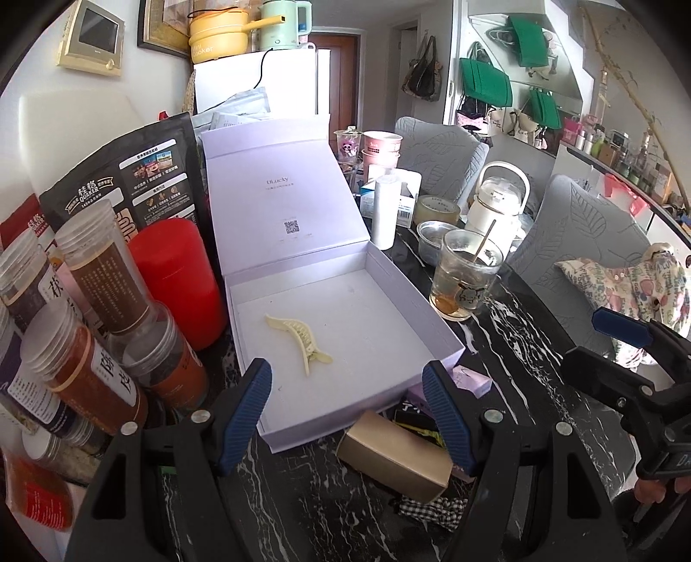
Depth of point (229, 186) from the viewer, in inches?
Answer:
14.2 inches
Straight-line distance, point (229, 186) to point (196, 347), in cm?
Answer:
24.5 centimetres
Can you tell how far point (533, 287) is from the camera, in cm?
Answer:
53.8 centimetres
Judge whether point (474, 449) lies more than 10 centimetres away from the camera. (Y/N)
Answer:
N
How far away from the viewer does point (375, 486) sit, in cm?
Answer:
20.4 centimetres
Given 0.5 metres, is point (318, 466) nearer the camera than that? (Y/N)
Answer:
Y
